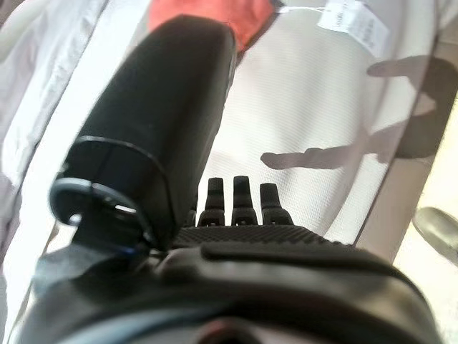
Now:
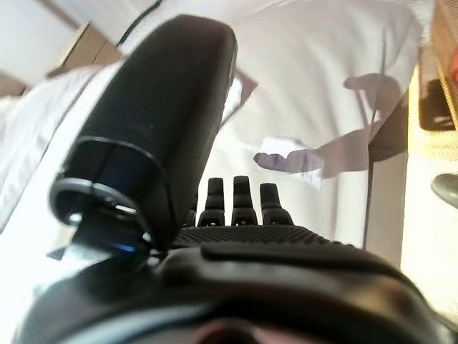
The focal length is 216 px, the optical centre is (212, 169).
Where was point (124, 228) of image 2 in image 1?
on the gripper
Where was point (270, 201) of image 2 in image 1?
on the gripper
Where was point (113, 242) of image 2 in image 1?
on the gripper
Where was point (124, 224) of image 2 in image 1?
on the gripper
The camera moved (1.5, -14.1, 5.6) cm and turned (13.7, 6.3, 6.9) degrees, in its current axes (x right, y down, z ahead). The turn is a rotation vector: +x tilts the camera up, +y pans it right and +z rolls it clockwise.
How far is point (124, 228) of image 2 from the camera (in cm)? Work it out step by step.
In image 1: it moves with the camera, so can't triangulate
Estimated depth ~ 5.2 cm
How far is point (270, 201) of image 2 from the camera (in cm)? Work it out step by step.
In image 1: it moves with the camera, so can't triangulate
Estimated depth ~ 14.1 cm
